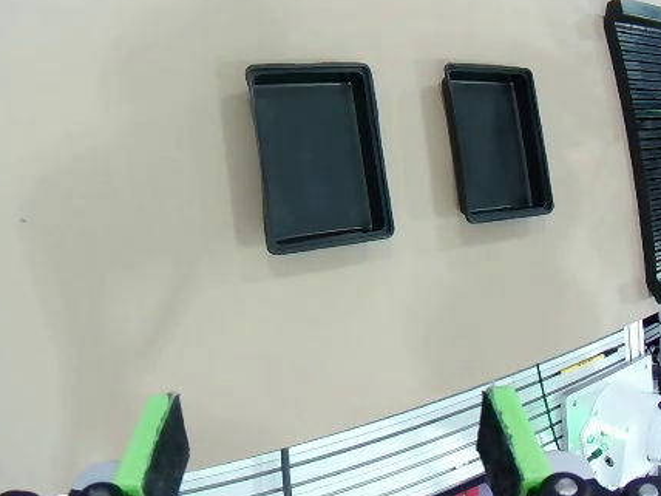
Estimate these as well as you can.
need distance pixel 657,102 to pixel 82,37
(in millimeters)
825
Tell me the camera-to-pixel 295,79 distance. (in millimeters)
567
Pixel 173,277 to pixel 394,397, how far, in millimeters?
280
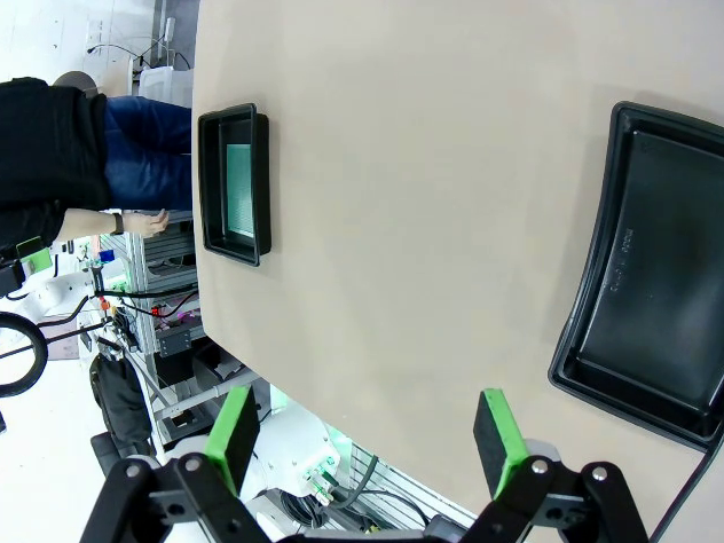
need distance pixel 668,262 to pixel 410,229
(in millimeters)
210
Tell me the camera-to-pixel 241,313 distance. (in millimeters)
585
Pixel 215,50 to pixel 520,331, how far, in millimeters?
531
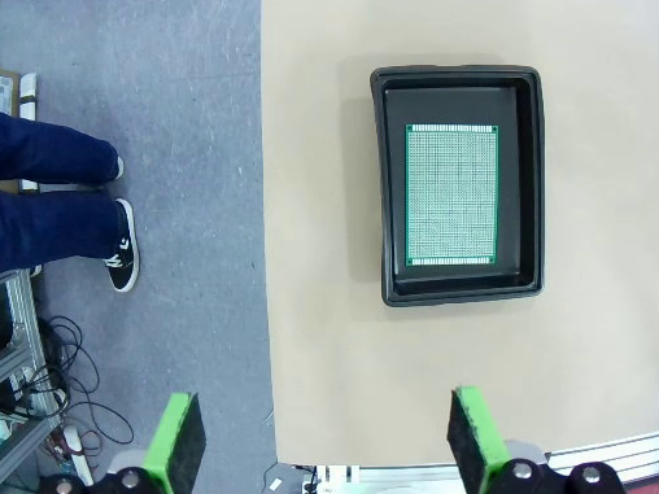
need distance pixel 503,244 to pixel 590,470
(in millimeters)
323
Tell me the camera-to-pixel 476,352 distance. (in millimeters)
416
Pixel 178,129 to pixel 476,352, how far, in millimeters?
1096
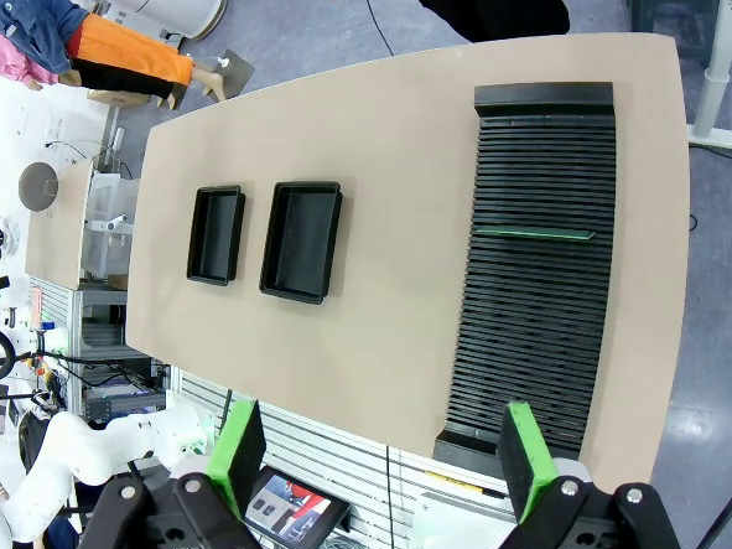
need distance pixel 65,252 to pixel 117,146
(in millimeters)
1814
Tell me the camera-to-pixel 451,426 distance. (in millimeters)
539
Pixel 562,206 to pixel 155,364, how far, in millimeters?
2412
